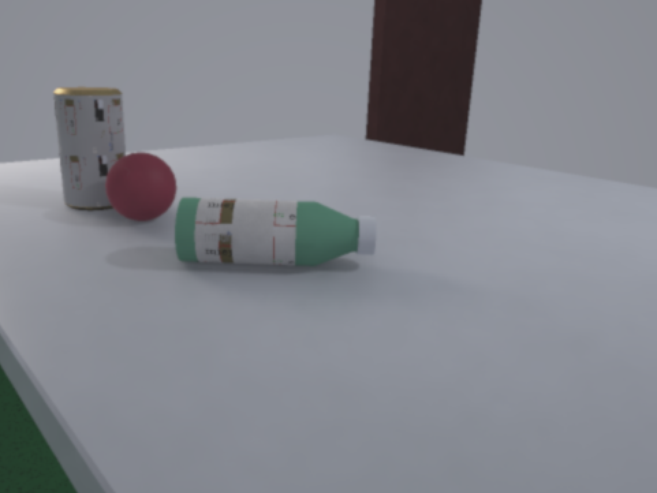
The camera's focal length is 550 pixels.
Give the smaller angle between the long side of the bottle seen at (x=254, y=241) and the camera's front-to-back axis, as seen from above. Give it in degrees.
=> 88
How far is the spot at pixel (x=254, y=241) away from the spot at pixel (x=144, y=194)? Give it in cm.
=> 15
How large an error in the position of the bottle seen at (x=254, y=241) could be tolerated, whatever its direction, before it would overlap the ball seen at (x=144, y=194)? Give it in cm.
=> 7
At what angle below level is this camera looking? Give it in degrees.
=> 19
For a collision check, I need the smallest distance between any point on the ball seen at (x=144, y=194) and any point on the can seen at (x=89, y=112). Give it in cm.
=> 2
